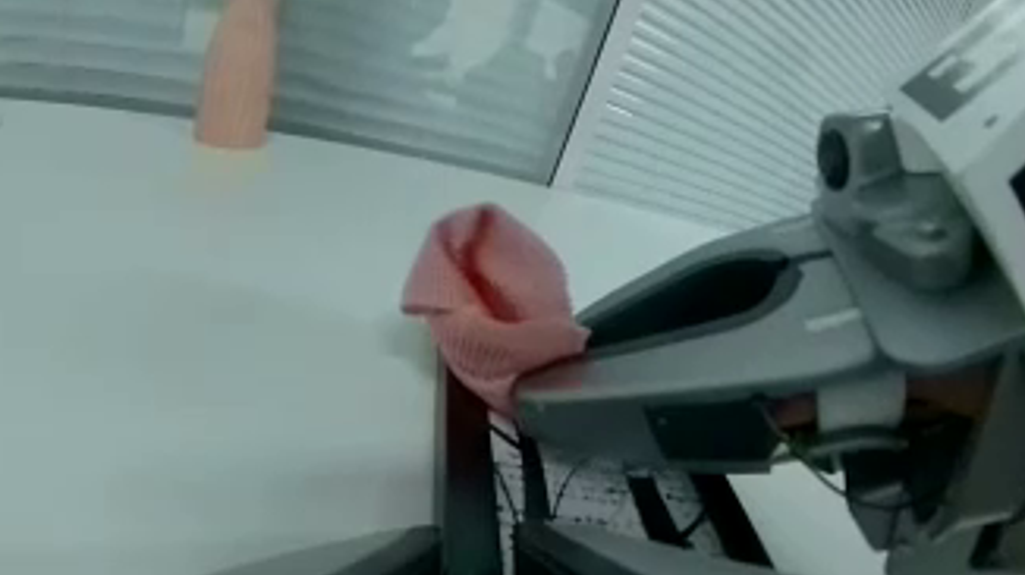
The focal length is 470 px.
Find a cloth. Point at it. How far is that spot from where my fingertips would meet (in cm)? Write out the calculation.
Where the fingertips would meet: at (493, 497), depth: about 11.0 cm
Cloth: at (488, 287), depth: about 14.7 cm
Forward = object depth - fingertip depth = 14.7 - 11.0 = 3.7 cm
Right of the fingertips: about 0.1 cm
Down from the fingertips: about -5.1 cm
Total distance = sqrt(forward^2 + right^2 + down^2) = sqrt(3.7^2 + 0.1^2 + (-5.1)^2) = 6.3 cm
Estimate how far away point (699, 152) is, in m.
0.607
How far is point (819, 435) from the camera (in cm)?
9.5
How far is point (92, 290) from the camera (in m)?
0.159
